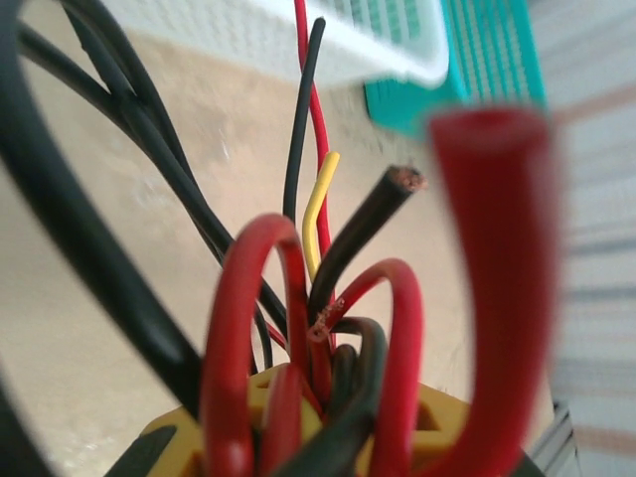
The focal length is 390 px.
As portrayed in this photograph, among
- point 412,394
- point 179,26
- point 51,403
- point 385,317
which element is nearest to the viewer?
point 412,394

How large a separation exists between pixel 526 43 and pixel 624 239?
13.54 inches

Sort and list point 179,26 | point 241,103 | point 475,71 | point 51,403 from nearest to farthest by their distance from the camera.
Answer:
1. point 51,403
2. point 179,26
3. point 241,103
4. point 475,71

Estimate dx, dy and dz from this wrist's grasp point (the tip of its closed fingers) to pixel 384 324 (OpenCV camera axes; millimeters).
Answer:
(61, 43, 246)

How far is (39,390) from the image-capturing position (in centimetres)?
16.6

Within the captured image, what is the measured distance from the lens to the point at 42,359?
0.555ft

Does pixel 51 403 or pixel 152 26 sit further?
pixel 152 26

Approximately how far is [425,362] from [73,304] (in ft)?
1.010

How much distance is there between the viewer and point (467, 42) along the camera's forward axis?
1.690 ft

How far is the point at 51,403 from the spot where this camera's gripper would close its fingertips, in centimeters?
14.4

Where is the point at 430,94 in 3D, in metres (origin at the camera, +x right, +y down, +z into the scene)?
(0.094, -0.114, 0.311)

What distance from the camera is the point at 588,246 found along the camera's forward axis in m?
0.619

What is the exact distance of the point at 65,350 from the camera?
0.176 metres

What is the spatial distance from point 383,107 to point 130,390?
30.2 centimetres

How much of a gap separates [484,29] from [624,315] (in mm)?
474

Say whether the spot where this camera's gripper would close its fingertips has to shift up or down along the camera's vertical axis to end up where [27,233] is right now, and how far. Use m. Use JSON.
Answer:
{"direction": "up", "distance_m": 0.036}

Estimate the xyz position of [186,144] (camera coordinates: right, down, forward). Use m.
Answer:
(-0.078, -0.056, 0.237)

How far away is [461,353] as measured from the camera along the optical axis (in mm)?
425

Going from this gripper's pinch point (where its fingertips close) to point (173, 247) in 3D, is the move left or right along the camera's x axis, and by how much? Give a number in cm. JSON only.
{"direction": "left", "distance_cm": 8.1}

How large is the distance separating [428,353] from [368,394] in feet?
1.119

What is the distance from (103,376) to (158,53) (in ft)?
0.610

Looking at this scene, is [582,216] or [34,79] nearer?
[34,79]

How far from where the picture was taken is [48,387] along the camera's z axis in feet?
0.554

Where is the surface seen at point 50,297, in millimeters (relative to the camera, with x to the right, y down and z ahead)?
(-121, 28, 175)

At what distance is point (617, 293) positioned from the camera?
59.2 centimetres

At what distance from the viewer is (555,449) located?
0.564m

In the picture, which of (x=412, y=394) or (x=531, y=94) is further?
(x=531, y=94)
